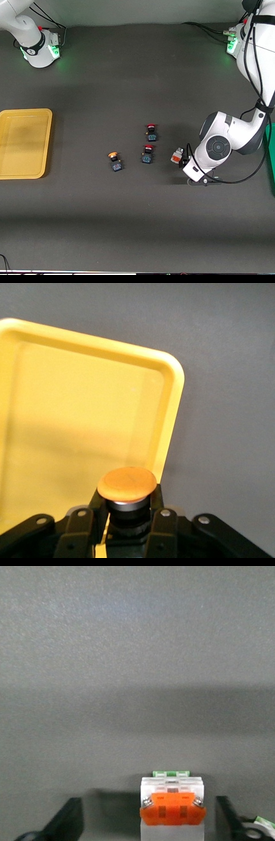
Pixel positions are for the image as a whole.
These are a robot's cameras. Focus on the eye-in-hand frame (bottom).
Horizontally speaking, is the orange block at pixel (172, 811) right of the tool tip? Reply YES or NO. YES
